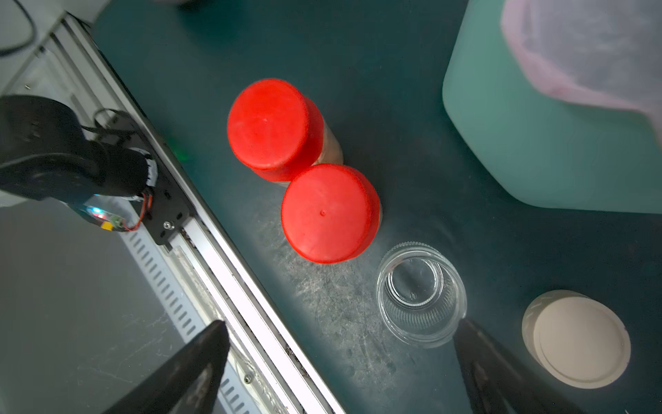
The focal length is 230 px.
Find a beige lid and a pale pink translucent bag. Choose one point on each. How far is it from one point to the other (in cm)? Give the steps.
Beige lid: at (580, 334), depth ≈ 22.2 cm
Pale pink translucent bag: at (584, 46), depth ≈ 7.8 cm
Gap in the image plane ≈ 22.4 cm
Depth gap = 22.2 − 7.8 = 14.4 cm
Distance = √(gap in the image plane² + depth gap²) = √(22.4² + 14.4²) = 26.6 cm
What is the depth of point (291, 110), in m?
0.173
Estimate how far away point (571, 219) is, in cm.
24.3
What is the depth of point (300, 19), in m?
0.323
